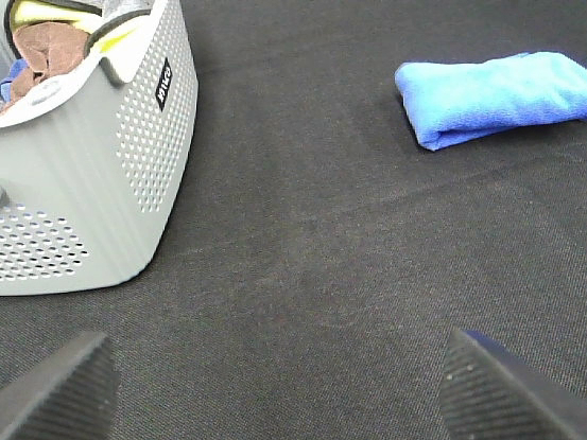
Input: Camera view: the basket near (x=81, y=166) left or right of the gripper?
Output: Left
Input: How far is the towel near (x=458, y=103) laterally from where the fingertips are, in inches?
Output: Right: 6.8 in
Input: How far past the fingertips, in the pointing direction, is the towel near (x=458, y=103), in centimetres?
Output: 39.9 cm
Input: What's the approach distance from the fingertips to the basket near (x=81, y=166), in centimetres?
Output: 25.2 cm
